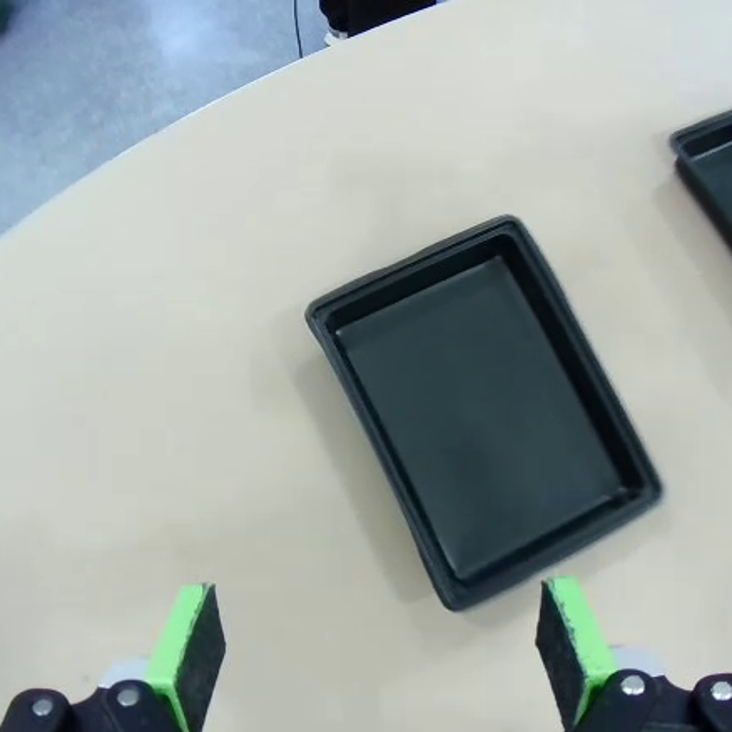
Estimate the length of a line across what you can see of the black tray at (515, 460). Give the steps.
True size ≈ 18.7 cm
Edges: (409, 260), (559, 558)
Size in pixels = √((559 − 409)² + (558 − 260)²) = 334 px
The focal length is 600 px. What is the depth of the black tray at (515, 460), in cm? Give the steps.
Depth = focal length × true size ÷ size in pixels = 600 × 18.7 ÷ 334 = 33.6 cm
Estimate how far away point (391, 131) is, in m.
0.379
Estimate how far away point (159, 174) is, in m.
0.382
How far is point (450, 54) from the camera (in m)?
0.388
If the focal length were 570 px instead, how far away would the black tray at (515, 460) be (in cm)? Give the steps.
Depth = focal length × true size ÷ size in pixels = 570 × 18.7 ÷ 334 = 31.9 cm
